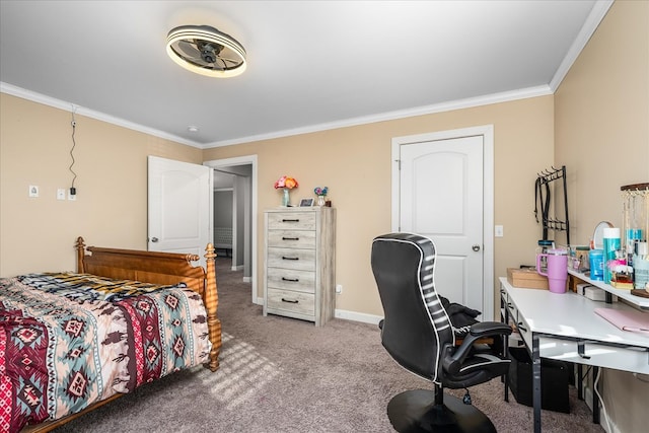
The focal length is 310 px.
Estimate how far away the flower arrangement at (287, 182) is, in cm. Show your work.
Opposite edges: (274, 183), (298, 184)
Real span ≈ 30.8 cm
Span in pixels = √((298 - 274)² + (184 - 183)²) = 24 px
Depth = focal length · real span / span in pixels = 310 · 30.8 / 24 = 397.8 cm
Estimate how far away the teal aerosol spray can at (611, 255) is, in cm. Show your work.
Opposite edges: (609, 227), (609, 284)
Real span ≈ 27.4 cm
Span in pixels = 284 - 227 = 57 px
Depth = focal length · real span / span in pixels = 310 · 27.4 / 57 = 149.0 cm
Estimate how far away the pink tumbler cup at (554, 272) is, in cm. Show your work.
Opposite edges: (555, 250), (555, 293)
Real span ≈ 27.1 cm
Span in pixels = 293 - 250 = 43 px
Depth = focal length · real span / span in pixels = 310 · 27.1 / 43 = 195.4 cm
